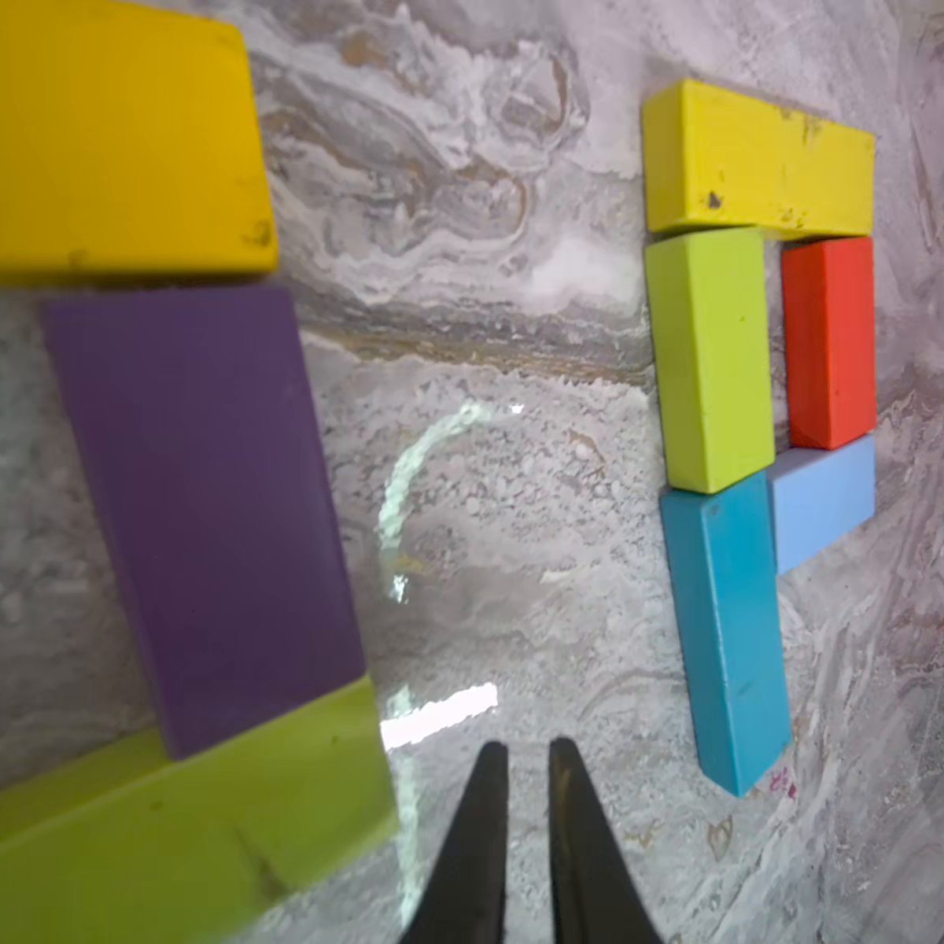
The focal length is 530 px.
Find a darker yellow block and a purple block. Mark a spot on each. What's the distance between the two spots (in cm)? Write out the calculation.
Darker yellow block: at (9, 140), depth ≈ 5.9 cm
Purple block: at (206, 516), depth ≈ 7.4 cm
Gap in the image plane ≈ 4.3 cm
Depth gap = 7.4 - 5.9 = 1.5 cm
Straight-line distance = √(gap in the image plane² + depth gap²) = √(4.3² + 1.5²) = 4.6 cm
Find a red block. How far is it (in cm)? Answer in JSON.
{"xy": [830, 339], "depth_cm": 16.2}
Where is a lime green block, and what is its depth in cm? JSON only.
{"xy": [712, 360], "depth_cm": 13.1}
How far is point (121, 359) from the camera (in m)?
0.067
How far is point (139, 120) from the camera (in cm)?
6.6
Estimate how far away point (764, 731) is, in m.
0.163
